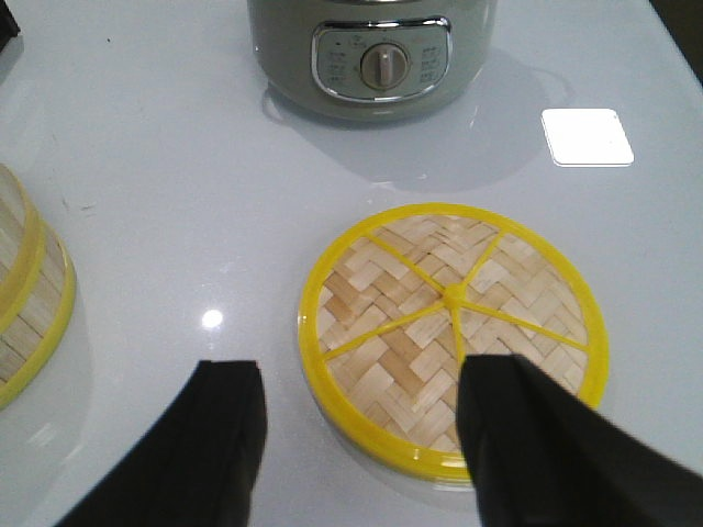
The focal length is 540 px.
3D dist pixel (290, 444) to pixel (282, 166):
26.1 cm
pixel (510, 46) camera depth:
62.6 cm
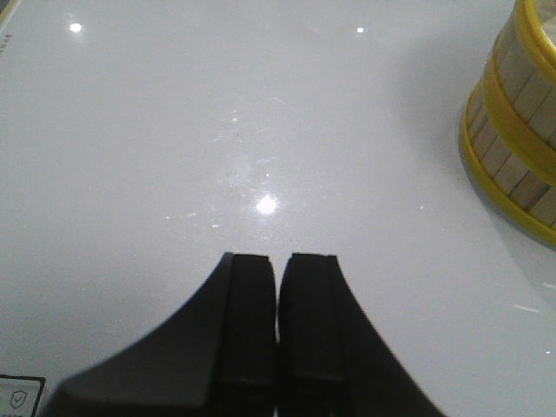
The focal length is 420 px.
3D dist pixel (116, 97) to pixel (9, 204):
13.5 cm
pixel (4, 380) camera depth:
27.3 cm
